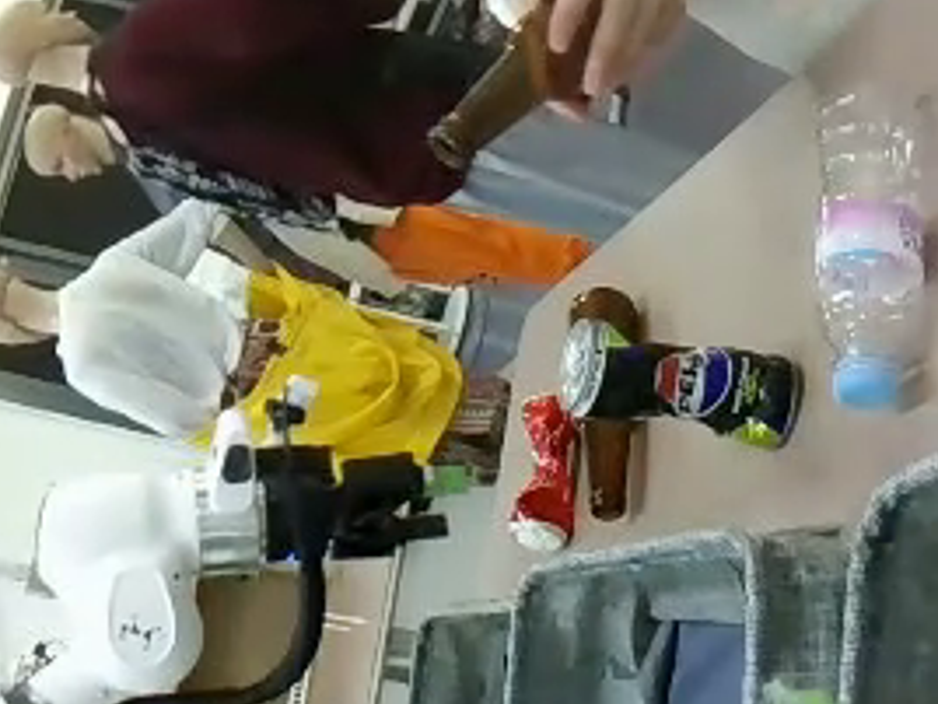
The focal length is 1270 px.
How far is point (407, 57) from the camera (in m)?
2.14
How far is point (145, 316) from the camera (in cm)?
256.6
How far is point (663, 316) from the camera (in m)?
0.93
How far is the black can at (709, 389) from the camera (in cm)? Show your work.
Real size: about 13.7 cm
Opposite edges: (565, 366), (800, 405)
Size in pixels = sqrt((800 - 565)^2 + (405 - 366)^2) = 238 px
Distance from the camera = focal length * real size / size in pixels = 1270 * 13.7 / 238 = 73.1 cm
